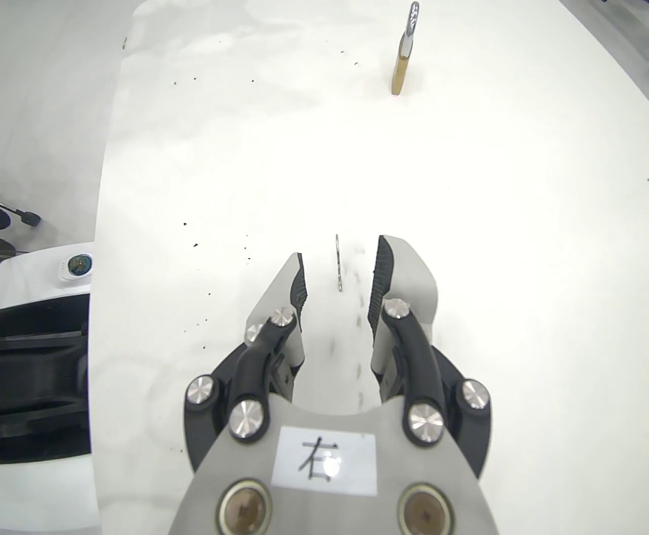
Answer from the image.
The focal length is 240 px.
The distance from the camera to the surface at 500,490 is 12.5 centimeters.
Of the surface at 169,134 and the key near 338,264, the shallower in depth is the key near 338,264.
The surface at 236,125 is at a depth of 22.1 centimeters.
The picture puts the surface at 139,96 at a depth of 24.3 centimeters.
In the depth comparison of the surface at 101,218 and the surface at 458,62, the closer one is the surface at 101,218.
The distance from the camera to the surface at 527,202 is 18.3 centimeters.
